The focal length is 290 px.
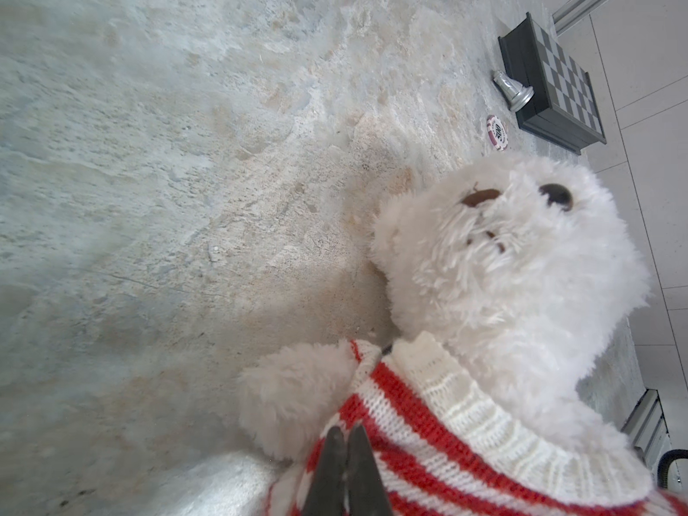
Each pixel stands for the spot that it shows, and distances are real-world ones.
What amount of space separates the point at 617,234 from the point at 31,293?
22.9 cm

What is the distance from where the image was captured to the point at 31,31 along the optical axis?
11.9 centimetres

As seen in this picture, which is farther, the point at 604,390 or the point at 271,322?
the point at 604,390

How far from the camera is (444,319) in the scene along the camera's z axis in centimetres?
11.9

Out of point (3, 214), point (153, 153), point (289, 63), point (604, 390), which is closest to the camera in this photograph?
point (3, 214)

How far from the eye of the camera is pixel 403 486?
3.51 inches

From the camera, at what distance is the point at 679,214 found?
1.720 feet

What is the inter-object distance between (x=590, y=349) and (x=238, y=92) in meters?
0.20

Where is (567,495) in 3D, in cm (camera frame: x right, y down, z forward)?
(7.2, 7.1, 8.8)

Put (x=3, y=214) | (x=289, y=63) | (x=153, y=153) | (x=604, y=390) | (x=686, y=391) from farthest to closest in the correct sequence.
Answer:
1. (x=686, y=391)
2. (x=604, y=390)
3. (x=289, y=63)
4. (x=153, y=153)
5. (x=3, y=214)

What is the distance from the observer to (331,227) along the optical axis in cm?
18.2

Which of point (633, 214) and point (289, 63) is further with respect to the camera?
point (633, 214)

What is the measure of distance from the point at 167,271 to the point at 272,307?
0.163 feet

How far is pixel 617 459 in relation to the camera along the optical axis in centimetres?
9.5

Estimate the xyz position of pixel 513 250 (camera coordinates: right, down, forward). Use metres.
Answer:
(0.068, -0.002, 0.116)

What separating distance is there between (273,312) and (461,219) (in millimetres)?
99

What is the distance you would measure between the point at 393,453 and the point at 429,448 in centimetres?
1.2

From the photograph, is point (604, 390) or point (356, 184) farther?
point (604, 390)

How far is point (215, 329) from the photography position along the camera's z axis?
13.2 centimetres

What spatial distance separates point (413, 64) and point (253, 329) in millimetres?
263

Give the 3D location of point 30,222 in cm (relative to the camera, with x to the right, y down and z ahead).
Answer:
(-11.3, -1.2, 10.6)

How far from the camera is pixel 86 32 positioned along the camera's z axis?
0.427 feet

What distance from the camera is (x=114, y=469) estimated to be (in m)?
0.10
